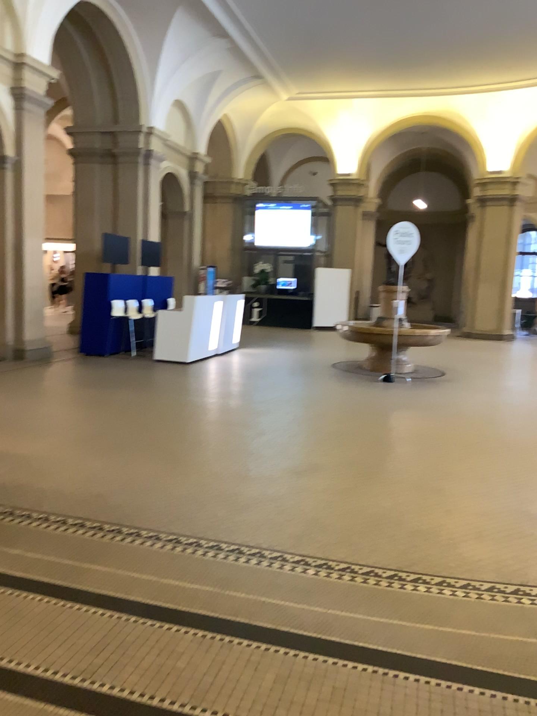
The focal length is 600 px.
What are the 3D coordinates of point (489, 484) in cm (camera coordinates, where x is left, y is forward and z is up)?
(-171, 459, -103)

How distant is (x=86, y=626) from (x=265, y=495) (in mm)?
1822

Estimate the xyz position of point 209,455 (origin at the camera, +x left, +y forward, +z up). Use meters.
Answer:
(0.48, 4.94, -0.88)

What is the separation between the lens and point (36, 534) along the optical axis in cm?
340

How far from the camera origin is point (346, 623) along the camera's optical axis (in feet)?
8.72

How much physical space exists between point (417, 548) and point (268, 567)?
914 mm

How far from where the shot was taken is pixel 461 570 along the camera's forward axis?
320 centimetres

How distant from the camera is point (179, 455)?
4883 millimetres

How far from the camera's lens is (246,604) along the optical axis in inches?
109

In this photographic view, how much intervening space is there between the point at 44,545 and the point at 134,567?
1.88ft

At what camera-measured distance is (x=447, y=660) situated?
7.99 feet

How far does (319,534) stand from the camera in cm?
361

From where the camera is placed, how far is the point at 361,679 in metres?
2.30

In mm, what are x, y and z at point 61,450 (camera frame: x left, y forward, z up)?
(1653, 4785, -804)

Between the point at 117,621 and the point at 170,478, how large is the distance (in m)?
1.83

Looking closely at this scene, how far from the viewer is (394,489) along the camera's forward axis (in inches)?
173
